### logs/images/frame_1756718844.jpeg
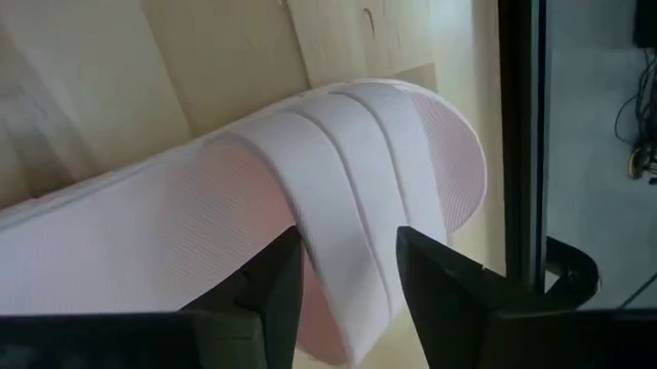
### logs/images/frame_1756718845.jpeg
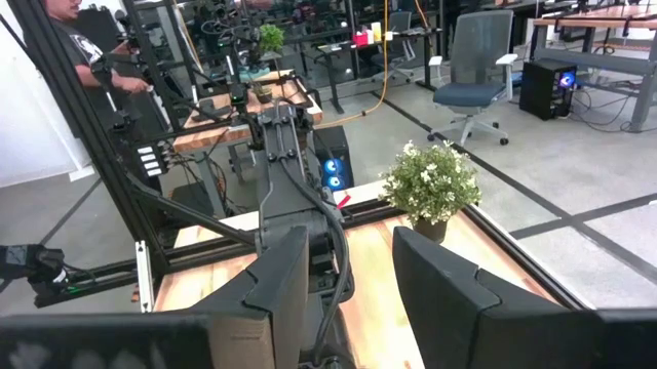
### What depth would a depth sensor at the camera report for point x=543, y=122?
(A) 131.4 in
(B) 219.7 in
A

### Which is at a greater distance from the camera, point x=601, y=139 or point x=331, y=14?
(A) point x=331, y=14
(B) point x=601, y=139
A

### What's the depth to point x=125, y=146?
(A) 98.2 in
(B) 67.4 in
B

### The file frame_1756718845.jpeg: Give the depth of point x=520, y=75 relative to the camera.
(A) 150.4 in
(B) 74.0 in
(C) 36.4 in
A

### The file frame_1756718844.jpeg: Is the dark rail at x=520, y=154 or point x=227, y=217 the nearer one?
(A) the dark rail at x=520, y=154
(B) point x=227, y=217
B

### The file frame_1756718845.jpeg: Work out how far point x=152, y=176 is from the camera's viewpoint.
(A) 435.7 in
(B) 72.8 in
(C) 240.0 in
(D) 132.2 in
B

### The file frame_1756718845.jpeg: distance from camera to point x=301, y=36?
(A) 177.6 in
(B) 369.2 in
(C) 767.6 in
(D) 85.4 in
A

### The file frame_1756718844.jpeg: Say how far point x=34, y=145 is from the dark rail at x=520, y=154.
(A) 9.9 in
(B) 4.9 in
A

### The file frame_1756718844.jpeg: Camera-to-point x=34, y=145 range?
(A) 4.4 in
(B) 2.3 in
A

